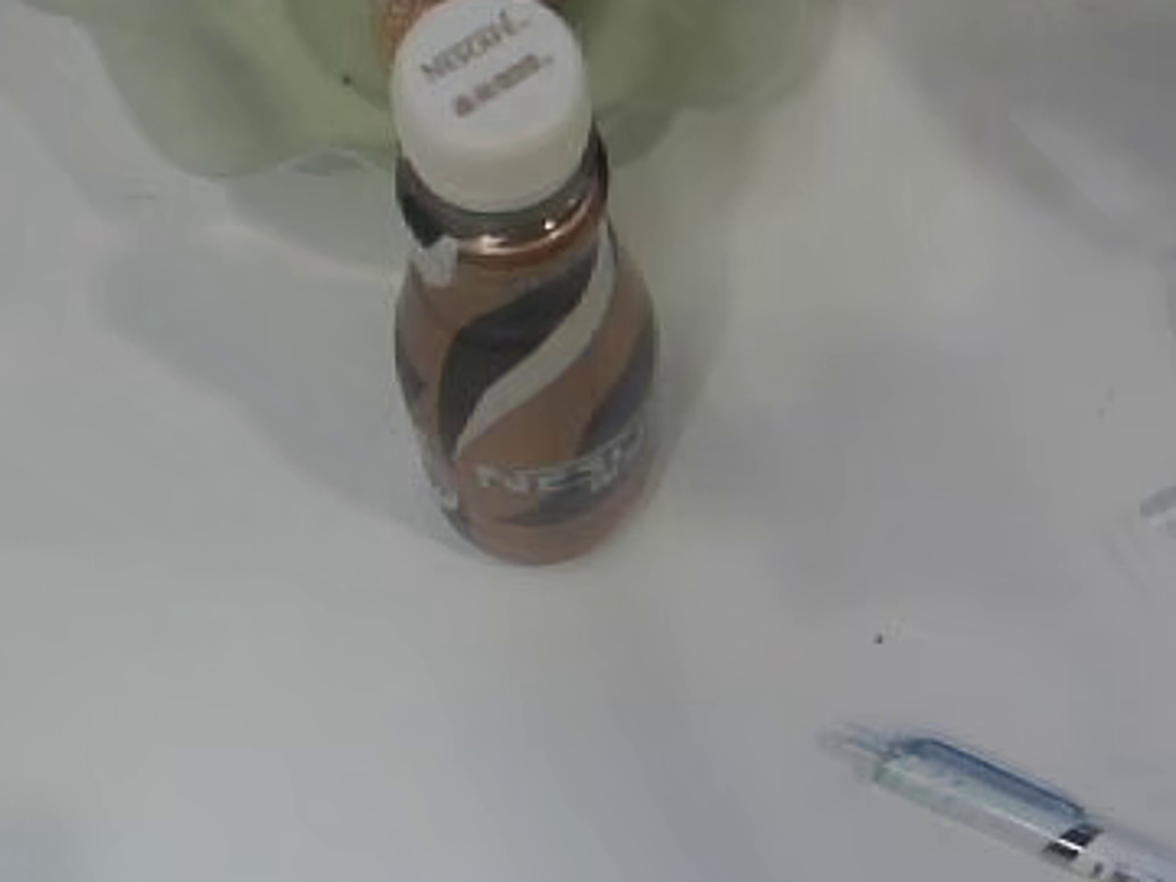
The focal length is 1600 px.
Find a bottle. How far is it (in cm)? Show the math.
Pixel: (521, 318)
Edge pixels: (405, 279), (637, 276)
Size in the image = sqrt((637 - 405)^2 + (279 - 276)^2) = 232 px
Actual size: about 4.7 cm
Depth = focal length * actual size / size in the image = 1600 * 4.7 / 232 = 32.4 cm
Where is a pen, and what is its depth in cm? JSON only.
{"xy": [958, 785], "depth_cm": 38.0}
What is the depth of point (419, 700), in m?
0.40
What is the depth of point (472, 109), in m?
0.26
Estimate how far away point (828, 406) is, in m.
0.42
